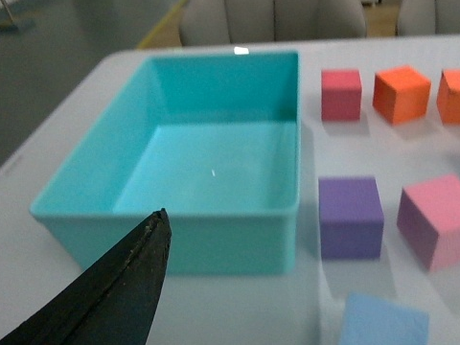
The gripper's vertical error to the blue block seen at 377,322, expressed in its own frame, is 19 cm down.
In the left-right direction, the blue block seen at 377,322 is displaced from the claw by 6 cm right.
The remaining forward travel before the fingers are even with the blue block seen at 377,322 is 9 cm.
